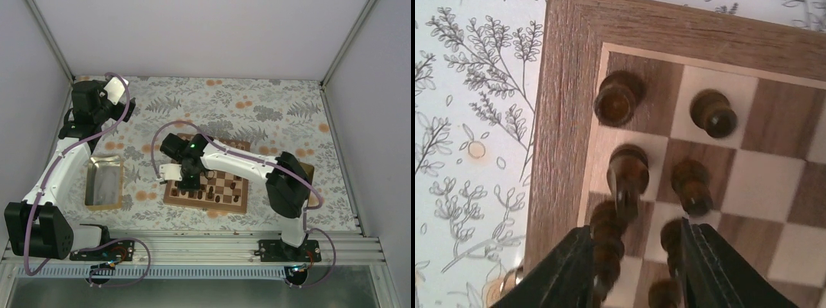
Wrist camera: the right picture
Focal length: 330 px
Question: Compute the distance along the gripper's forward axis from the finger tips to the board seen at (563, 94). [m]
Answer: 0.055 m more.

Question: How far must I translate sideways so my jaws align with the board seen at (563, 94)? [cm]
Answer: Close to 3.3 cm to the left.

